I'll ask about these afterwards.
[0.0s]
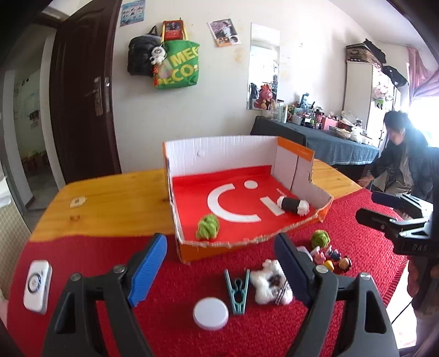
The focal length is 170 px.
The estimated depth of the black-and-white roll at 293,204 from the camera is 292 millimetres.
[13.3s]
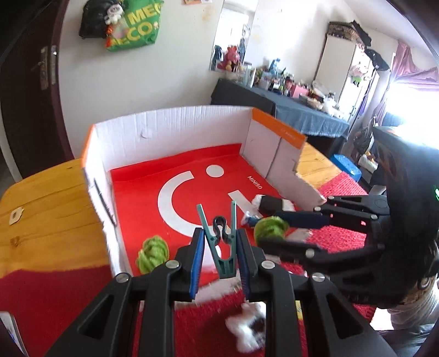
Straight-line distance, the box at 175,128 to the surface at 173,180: 85 millimetres.
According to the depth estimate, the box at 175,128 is 249 millimetres from the camera.
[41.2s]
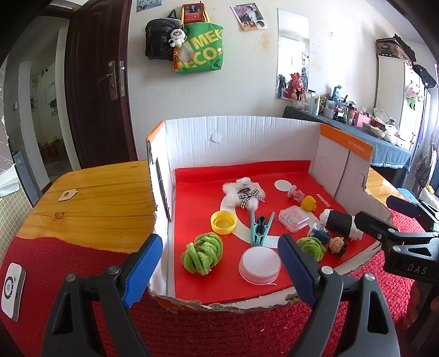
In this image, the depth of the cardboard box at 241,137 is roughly 259 millimetres.
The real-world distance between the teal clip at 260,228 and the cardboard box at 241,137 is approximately 148 millimetres.
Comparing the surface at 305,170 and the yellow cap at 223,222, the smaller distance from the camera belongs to the yellow cap at 223,222.
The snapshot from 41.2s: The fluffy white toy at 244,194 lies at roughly 234 millimetres from the camera.
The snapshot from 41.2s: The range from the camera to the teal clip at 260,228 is 185 millimetres.
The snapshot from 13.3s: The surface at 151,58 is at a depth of 821 millimetres.
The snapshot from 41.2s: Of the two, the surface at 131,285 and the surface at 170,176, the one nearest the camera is the surface at 131,285.
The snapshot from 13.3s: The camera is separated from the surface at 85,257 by 151 millimetres.
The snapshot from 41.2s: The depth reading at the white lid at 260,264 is 138 millimetres.
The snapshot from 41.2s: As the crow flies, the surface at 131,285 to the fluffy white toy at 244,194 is 193 millimetres.
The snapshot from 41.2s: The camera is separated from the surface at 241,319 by 111 millimetres.
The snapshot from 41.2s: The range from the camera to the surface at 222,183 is 278 millimetres.
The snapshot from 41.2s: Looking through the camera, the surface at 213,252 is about 139 millimetres away.
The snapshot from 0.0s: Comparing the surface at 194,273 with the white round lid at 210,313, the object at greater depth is the surface at 194,273.
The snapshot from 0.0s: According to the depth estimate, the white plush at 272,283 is 177 millimetres from the camera.
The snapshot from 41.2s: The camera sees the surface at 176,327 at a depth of 103 millimetres.
